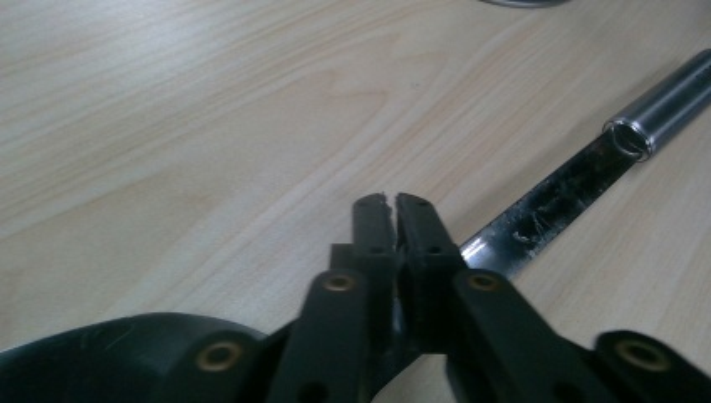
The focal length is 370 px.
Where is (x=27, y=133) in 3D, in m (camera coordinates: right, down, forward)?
(-0.107, -0.022, 0.118)

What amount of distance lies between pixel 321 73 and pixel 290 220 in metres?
0.067

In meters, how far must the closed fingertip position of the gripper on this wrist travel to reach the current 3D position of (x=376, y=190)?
0.022

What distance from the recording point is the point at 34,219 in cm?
10.8

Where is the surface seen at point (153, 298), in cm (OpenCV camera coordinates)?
(-5.8, 2.8, 10.4)

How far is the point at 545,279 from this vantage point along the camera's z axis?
129mm

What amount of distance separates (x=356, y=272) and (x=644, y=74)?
20.8 centimetres

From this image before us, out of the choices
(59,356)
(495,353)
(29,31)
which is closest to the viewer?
(495,353)

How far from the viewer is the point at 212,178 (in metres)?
0.123

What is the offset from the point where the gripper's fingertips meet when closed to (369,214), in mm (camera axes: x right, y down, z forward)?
(-6, -4, -24)

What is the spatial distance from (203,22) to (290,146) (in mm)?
70

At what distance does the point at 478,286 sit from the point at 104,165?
0.120m

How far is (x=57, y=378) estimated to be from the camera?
72 millimetres

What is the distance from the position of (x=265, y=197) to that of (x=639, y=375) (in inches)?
4.12

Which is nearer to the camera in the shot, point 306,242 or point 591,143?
point 306,242

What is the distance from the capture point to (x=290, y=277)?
0.373 ft

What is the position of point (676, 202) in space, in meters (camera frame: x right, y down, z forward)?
(0.138, 0.000, 0.155)

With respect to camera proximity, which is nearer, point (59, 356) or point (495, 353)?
point (495, 353)

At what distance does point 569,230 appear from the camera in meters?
0.139

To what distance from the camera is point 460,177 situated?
0.141 m

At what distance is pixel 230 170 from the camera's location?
0.411 feet

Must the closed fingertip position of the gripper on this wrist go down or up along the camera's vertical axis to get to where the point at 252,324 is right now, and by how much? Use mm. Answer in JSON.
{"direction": "down", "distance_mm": 28}

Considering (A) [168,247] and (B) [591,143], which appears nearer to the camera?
(A) [168,247]

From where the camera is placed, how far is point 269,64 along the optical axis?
0.484 feet

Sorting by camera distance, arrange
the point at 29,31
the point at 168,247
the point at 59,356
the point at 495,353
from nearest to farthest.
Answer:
the point at 495,353, the point at 59,356, the point at 168,247, the point at 29,31

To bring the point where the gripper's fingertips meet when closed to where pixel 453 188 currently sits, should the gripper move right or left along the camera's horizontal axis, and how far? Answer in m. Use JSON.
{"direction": "right", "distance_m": 0.027}
